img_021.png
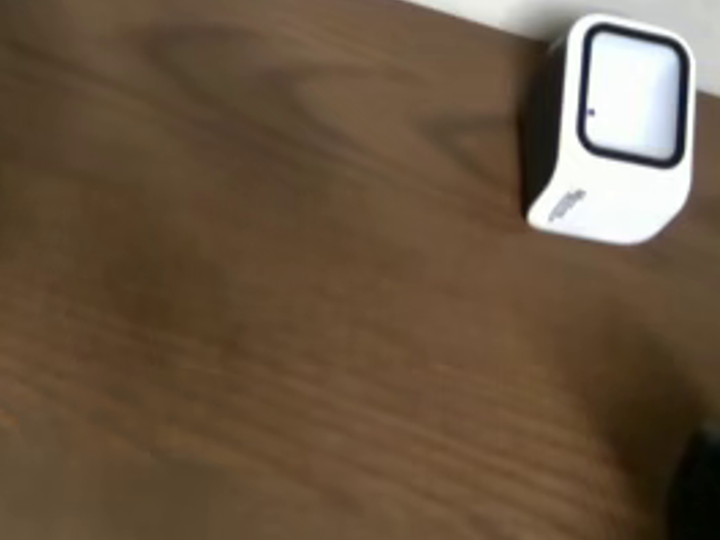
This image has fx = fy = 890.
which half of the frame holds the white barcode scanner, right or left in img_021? right
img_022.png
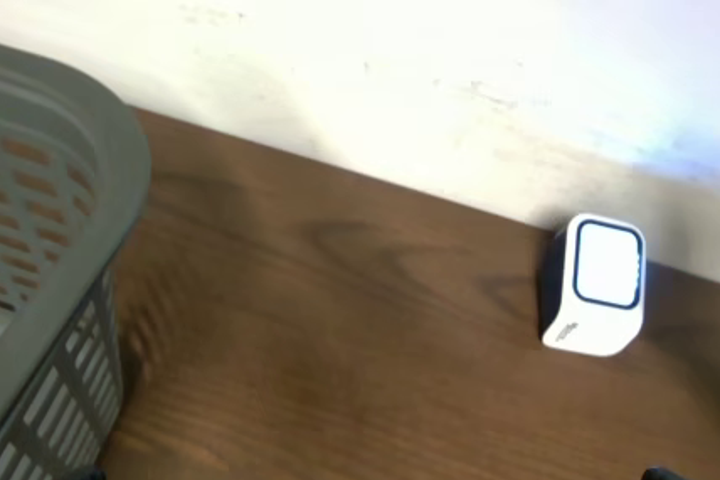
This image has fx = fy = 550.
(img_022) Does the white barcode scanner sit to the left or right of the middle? right
